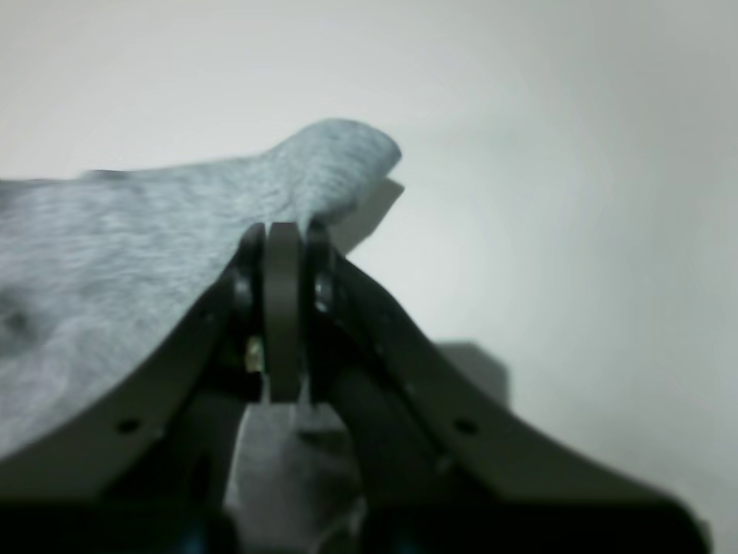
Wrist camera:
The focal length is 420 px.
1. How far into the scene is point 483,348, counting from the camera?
Around 14.0 cm.
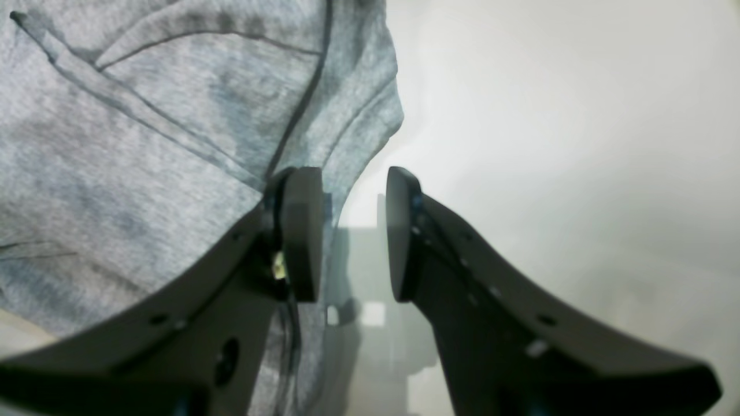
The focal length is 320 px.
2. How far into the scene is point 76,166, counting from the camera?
Around 14.7 cm.
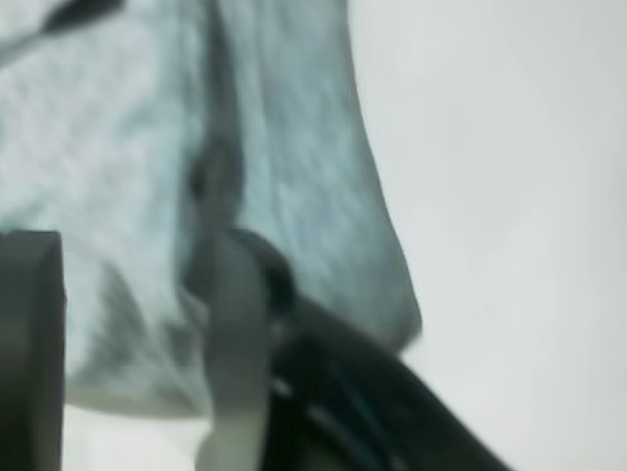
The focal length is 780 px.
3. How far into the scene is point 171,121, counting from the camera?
Around 15.9 cm.
